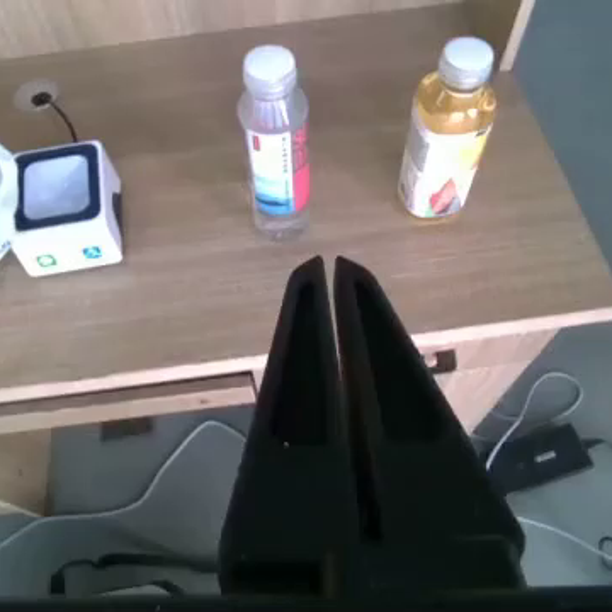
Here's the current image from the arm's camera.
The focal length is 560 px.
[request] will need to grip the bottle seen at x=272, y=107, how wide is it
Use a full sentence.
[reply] For the bottle seen at x=272, y=107, the width is 4.8 cm.
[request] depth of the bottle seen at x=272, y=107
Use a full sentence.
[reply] The bottle seen at x=272, y=107 has a depth from the camera of 41.4 cm.
